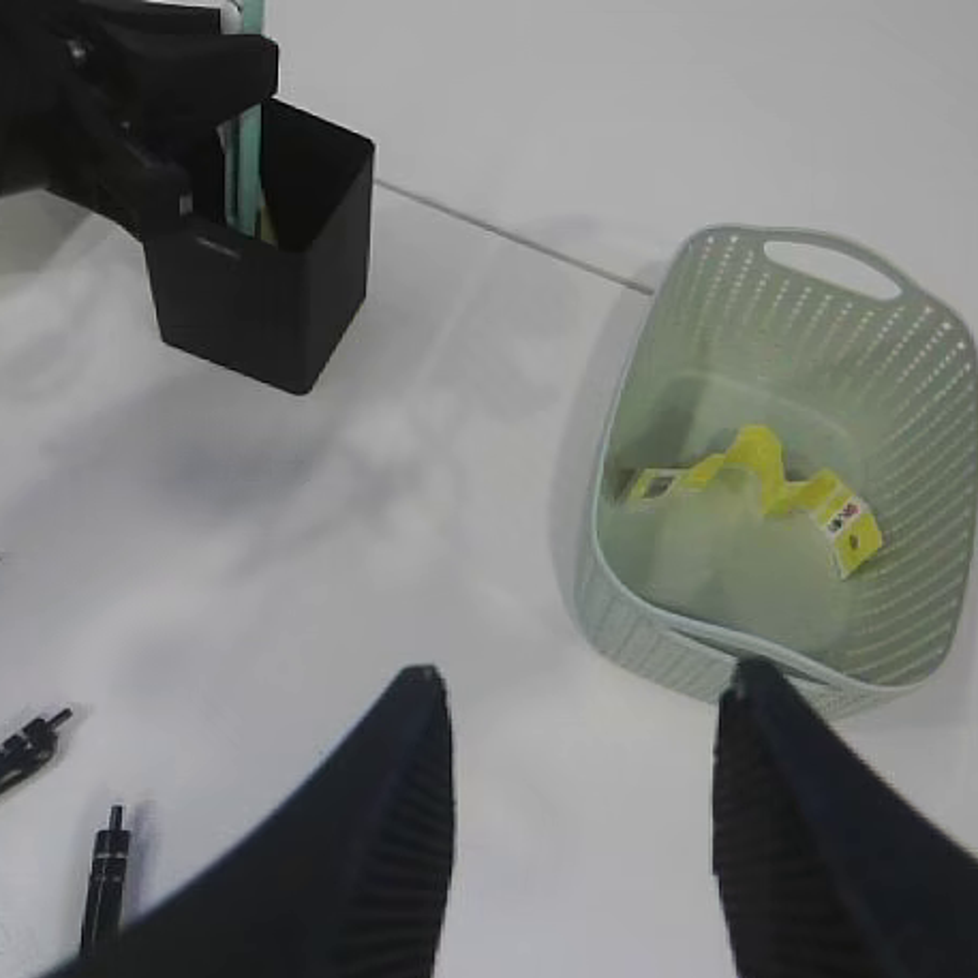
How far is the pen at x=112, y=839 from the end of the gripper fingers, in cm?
32.1

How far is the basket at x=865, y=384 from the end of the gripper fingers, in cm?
43.8

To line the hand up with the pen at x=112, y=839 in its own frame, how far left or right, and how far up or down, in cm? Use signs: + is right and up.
[-16.2, -19.9]

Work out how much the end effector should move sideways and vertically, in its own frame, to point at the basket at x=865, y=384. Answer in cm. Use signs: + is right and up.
[15.1, -10.5]

